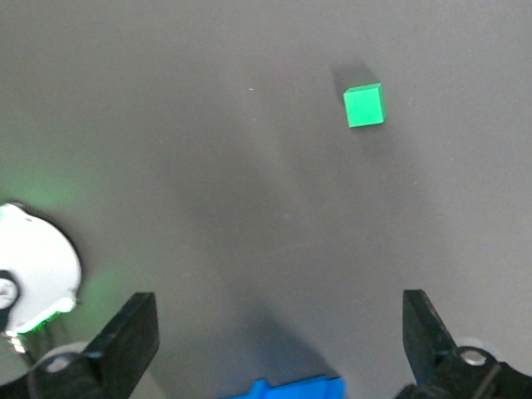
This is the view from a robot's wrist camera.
Input: Is the green cube less than 0.2 m away from the gripper tips or not? Return a boolean.
Output: false
